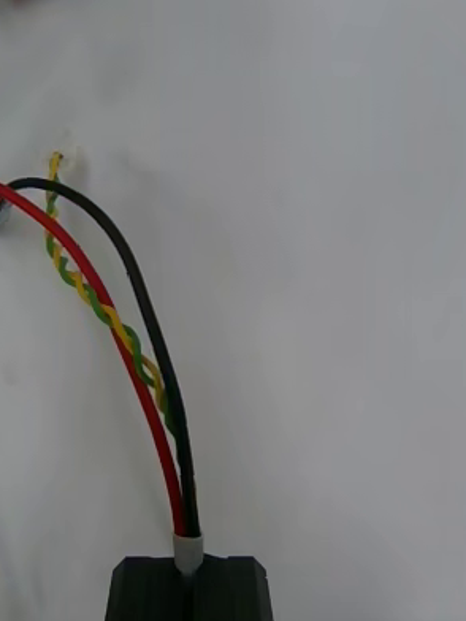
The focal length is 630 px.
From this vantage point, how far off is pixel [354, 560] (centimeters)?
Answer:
Looks like 16.5 cm.
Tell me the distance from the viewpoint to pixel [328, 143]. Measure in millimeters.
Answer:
Pixel [328, 143] sits about 128 mm away.
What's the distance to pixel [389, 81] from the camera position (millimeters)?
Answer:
Somewhere near 124 mm.
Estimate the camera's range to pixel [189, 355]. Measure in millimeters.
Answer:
About 147 mm.
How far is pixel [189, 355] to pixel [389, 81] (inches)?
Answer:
roughly 2.9 in
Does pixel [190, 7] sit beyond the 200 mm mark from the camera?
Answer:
no
